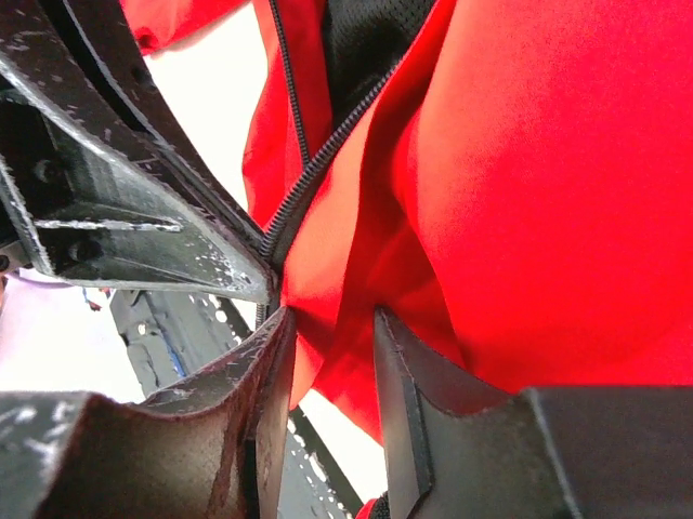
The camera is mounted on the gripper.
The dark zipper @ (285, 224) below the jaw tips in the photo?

No.

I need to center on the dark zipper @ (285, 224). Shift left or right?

Left.

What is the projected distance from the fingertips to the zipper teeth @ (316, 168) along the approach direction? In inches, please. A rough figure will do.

~1 in.

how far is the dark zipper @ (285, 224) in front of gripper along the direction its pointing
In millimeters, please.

~18 mm.

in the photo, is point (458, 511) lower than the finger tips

Yes.

